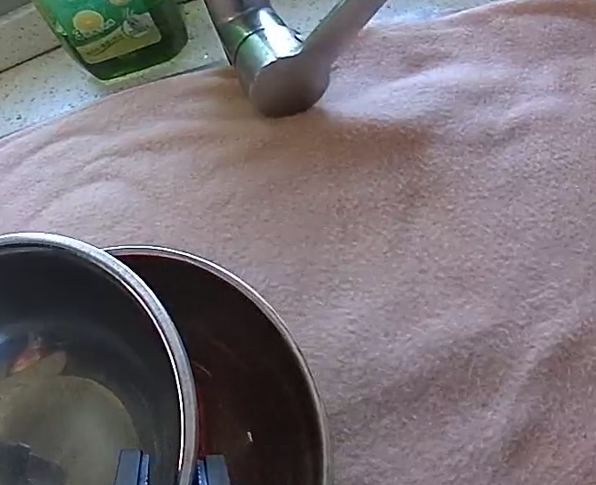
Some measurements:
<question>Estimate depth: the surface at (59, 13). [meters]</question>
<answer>Close to 0.326 m.</answer>
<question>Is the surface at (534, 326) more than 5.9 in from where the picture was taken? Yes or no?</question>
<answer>yes</answer>
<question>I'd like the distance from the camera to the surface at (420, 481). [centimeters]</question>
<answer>It's roughly 19.7 cm from the lens.</answer>
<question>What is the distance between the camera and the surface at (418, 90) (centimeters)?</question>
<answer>Roughly 28.4 cm from the viewpoint.</answer>
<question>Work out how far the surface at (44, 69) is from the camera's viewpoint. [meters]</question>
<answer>Maybe 0.422 m.</answer>
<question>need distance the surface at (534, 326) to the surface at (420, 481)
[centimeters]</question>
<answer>Somewhere around 8.0 cm.</answer>
